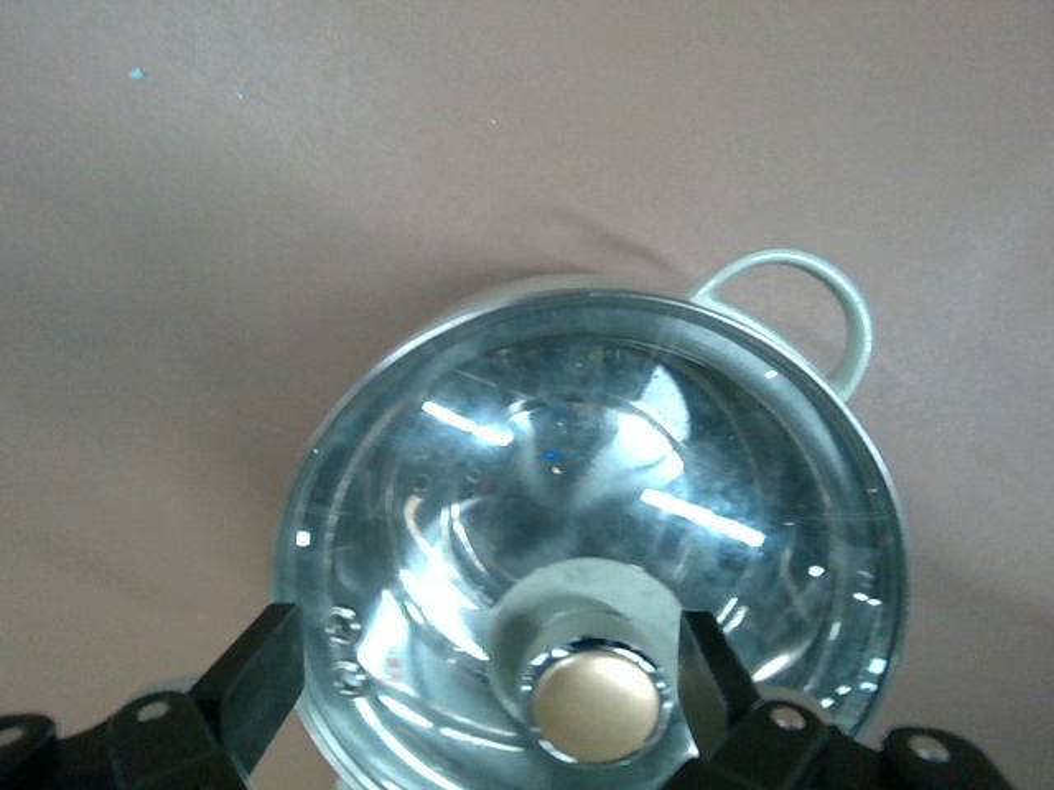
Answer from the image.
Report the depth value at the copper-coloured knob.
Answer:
18.6 centimetres
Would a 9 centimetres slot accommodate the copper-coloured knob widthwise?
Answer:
Yep
